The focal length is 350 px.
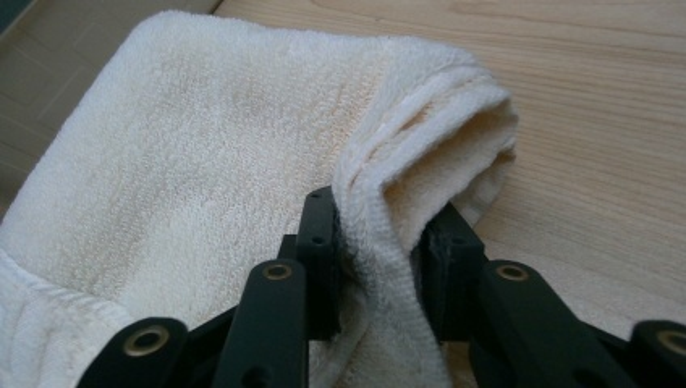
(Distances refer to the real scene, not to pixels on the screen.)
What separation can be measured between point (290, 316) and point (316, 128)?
0.183ft

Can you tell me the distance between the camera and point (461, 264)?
7.1 centimetres

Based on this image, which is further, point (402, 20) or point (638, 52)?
point (402, 20)

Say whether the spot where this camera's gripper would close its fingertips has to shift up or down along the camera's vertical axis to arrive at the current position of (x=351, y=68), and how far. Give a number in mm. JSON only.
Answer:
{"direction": "up", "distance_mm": 40}

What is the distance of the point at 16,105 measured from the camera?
18.4cm

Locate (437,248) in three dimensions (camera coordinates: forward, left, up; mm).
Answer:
(76, -21, -12)

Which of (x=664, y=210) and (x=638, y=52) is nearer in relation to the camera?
(x=664, y=210)

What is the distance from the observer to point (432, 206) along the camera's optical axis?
0.270 ft

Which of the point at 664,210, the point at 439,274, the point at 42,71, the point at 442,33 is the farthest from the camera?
the point at 42,71

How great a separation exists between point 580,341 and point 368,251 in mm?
41

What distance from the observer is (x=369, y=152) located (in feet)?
0.27

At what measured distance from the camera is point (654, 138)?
0.10 metres

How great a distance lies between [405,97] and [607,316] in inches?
3.03

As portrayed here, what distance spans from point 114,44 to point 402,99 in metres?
0.21

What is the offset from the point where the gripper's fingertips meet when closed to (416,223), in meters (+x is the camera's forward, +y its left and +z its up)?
(-0.031, -0.008, 0.000)

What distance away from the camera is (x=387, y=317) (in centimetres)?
8.0

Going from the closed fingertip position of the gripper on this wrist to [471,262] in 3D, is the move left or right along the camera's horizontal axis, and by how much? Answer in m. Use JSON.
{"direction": "right", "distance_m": 0.017}

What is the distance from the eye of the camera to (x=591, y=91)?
0.12m

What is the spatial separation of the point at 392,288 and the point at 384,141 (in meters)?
0.03

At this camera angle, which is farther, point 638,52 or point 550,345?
point 638,52

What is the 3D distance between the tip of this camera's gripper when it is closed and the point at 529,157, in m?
0.06

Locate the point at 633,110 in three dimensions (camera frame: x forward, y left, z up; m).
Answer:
(0.110, -0.092, 0.026)

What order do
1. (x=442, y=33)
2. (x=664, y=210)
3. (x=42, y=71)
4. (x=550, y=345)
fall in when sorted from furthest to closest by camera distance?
(x=42, y=71), (x=442, y=33), (x=664, y=210), (x=550, y=345)

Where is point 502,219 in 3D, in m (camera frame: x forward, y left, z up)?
(0.112, -0.051, -0.008)

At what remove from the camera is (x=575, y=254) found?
0.10 meters

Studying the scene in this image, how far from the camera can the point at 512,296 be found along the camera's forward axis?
0.198 feet

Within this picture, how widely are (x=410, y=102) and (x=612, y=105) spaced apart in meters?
0.08
